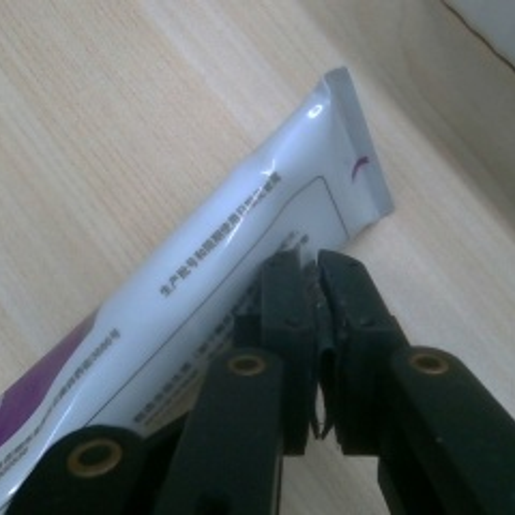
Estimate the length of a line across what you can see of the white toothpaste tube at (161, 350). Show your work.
Physical span ≈ 2.3 cm
Edge pixels: (112, 298), (193, 383)
Apparent span = √((193 - 112)² + (383 - 298)²) = 117 px
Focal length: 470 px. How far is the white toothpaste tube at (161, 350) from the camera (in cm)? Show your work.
Distance = focal length × physical span / apparent span = 470 × 2.3 / 117 = 9.2 cm
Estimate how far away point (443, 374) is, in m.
0.066
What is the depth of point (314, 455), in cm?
11.5
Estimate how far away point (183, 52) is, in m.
0.138
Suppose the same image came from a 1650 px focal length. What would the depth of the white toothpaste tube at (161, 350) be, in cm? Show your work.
Distance = focal length × physical span / apparent span = 1650 × 2.3 / 117 = 32.4 cm
